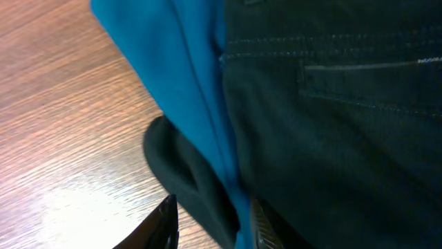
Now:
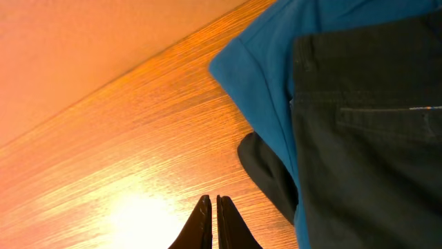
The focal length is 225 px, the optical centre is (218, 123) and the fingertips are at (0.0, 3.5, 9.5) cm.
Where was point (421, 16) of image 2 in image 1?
out of view
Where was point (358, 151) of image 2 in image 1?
[339, 140]
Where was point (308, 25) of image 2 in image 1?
out of view
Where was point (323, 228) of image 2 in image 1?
out of view
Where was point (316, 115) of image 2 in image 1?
[265, 79]
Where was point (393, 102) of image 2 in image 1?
[390, 52]
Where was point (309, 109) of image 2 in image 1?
[252, 69]
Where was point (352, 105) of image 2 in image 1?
[324, 60]
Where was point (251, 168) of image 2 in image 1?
[165, 174]
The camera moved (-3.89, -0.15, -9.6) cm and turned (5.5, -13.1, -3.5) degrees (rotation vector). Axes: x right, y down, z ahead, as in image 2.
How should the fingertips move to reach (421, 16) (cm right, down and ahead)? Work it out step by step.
Same point in image 1: out of view, so can't triangulate
Estimated depth: about 19.7 cm
Right of the camera: about 18.0 cm
Down from the camera: about -9.5 cm
From the fingertips = (right, down, depth) - fingertips = (18.0, -9.5, 19.7) - (0.0, 3.5, 9.5) = (18.0, -13.0, 10.2) cm
Between the fingers? no
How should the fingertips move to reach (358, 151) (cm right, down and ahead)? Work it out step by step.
Same point in image 1: (339, 140)
Lens distortion: small
Corrected for the turn = (339, 140) rotated by (-5.5, 13.1, 3.5) degrees = (416, 178)
Shift in x = 416 - 358 = 58 px
Pixels from centre = 416 - 218 = 198 px
Depth = (focal length * move right - pixels from centre * move ahead) / shift = (225 * (-3.89) - 198 * (-9.6)) / 58 = (-875.25 - (-1900.8)) / 58 = 1025.55 / 58 = 17.7 cm
Right of the camera = (x - centre x) * depth / focal length = (358 - 218) * 17.7 / 225 = 11.0 cm
Down from the camera = (y - centre y) * depth / focal length = (151 - 123) * 17.7 / 225 = 2.2 cm
From the fingertips = (right, down, depth) - fingertips = (11.0, 2.2, 17.7) - (0.0, 3.5, 9.5) = (11.0, -1.3, 8.2) cm
Between the fingers? no
